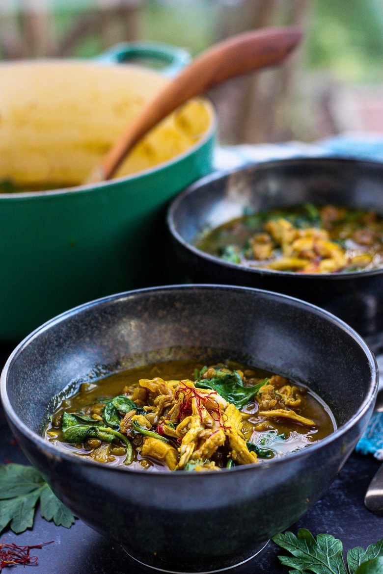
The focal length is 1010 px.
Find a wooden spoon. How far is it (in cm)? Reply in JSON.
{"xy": [203, 81], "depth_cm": 78.3}
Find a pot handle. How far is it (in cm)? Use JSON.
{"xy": [148, 53], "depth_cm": 91.9}
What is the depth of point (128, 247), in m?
0.711
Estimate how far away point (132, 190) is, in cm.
68.8
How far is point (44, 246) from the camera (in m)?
0.677
